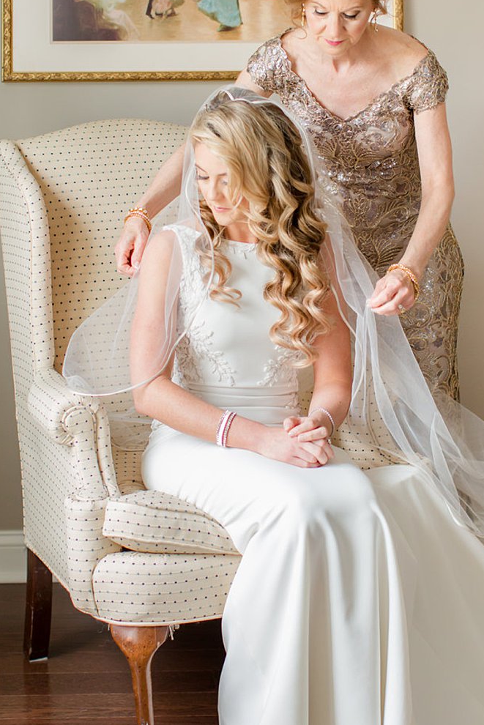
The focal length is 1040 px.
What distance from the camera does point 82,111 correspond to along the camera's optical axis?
338 centimetres

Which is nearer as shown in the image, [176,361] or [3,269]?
[176,361]

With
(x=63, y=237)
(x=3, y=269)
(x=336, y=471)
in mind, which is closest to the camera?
(x=336, y=471)

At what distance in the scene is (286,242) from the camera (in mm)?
2385

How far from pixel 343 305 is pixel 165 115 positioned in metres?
1.22

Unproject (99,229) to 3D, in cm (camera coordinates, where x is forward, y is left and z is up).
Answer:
(302, 41, 38)

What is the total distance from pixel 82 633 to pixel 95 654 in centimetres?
17

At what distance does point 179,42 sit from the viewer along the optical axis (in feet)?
10.9

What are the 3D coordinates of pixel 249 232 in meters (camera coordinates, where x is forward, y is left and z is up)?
(2.47, -0.02, 0.31)

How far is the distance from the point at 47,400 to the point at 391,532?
0.87 m

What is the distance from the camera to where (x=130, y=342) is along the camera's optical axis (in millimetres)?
2473

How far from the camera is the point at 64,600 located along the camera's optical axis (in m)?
3.50

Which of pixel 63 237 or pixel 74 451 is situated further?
pixel 63 237

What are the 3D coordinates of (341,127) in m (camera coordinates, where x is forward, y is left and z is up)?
(2.66, -0.26, 0.61)

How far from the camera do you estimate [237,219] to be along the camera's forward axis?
2433mm

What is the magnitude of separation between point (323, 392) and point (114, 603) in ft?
2.18

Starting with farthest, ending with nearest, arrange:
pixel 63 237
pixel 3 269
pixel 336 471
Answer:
pixel 3 269 > pixel 63 237 > pixel 336 471

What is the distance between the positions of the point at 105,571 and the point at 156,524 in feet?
0.48

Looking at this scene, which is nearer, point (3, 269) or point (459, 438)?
point (459, 438)

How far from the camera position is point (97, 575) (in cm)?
224

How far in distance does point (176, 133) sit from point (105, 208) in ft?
1.08

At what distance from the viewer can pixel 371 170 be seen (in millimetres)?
2735

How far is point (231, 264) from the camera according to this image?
8.03 feet
